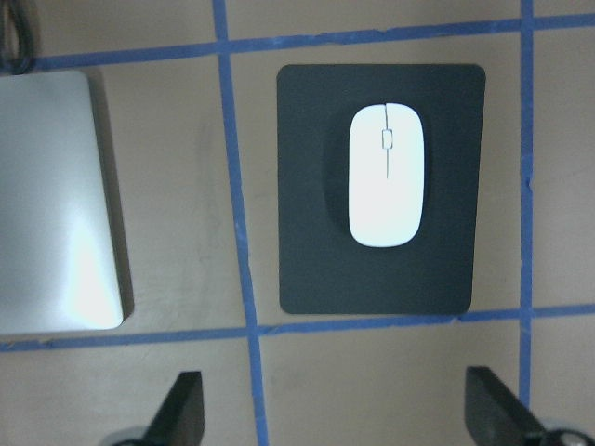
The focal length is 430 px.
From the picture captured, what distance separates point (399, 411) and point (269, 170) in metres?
0.244

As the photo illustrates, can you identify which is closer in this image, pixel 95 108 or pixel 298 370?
pixel 95 108

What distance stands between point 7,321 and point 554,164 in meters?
0.478

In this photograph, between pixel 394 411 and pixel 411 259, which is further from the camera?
pixel 394 411

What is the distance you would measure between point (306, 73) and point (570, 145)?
8.73 inches

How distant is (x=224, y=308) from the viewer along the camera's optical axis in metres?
0.375

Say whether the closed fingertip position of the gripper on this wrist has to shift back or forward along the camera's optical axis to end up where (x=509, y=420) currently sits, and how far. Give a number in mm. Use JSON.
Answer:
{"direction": "back", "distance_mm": 46}

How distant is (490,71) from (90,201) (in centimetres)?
33.7

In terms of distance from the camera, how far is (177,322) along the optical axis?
378 millimetres

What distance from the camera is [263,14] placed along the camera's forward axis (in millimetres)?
335

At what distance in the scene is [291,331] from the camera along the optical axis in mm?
378

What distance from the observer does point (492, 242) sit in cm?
36.4

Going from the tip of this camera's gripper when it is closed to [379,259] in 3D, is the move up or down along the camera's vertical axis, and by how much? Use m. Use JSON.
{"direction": "up", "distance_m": 0.027}

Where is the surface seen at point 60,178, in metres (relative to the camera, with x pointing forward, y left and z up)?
(0.350, 0.193, 0.036)

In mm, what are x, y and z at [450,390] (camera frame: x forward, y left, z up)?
(386, -135, -150)

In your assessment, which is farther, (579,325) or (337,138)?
(579,325)

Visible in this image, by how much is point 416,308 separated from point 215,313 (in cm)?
17.4

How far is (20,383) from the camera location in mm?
389

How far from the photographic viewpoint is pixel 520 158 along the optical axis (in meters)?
0.352

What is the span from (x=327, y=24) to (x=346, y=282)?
0.683 ft

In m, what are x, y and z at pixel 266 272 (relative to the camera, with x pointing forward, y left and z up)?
(0.369, 0.028, -0.042)

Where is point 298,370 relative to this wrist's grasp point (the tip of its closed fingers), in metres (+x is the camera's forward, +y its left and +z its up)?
(0.224, 0.012, -0.073)

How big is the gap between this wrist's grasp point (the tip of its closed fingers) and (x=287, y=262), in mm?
209

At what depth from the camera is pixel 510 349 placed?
37.9cm

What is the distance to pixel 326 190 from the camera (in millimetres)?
357
